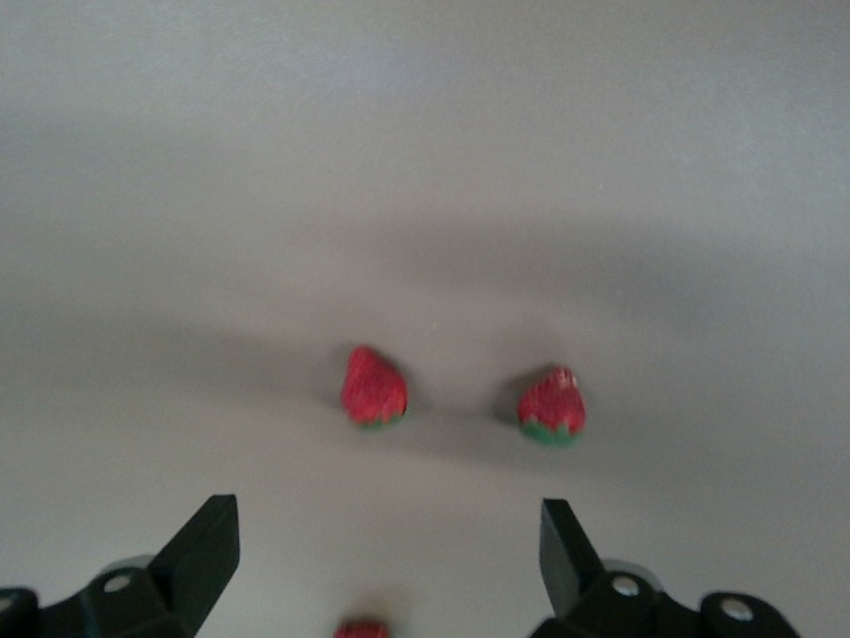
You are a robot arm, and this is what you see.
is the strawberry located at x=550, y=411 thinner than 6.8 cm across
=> yes
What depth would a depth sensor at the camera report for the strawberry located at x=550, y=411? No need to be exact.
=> ~23 cm
